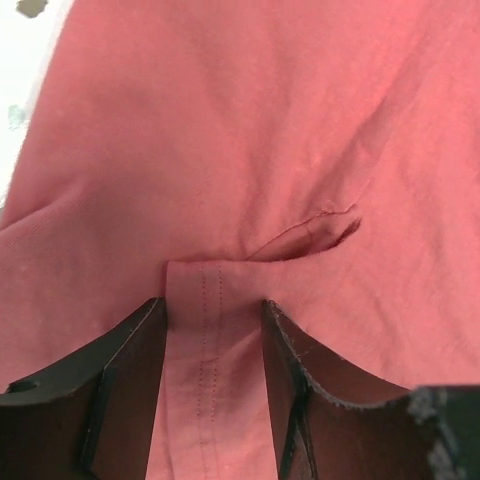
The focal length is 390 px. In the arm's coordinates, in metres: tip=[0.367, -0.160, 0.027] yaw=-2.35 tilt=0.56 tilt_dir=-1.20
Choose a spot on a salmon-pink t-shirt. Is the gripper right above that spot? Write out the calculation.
Salmon-pink t-shirt: pixel (258, 130)
Spot straight below the gripper: (211, 304)
Gap right in the picture ≈ 0.019 m
Gap up in the picture ≈ 0.064 m
Picture right, in the arm's axes = (cos(yaw), sin(yaw)) = (cos(-2.35), sin(-2.35)) = (-0.703, -0.711)
Picture up, in the arm's axes = (-sin(yaw), cos(yaw)) = (0.711, -0.703)
Move = gap right · picture right + gap up · picture up = 0.019 · (-0.703, -0.711) + 0.064 · (0.711, -0.703) = (0.032, -0.059) m
Goal = tip + move = (0.367, -0.160) + (0.032, -0.059) = (0.399, -0.219) m
Distance to move = √(0.032² + (-0.059)²) = 0.067 m
Lined up (within 0.02 m)? 0.067 ≥ 0.02, so no
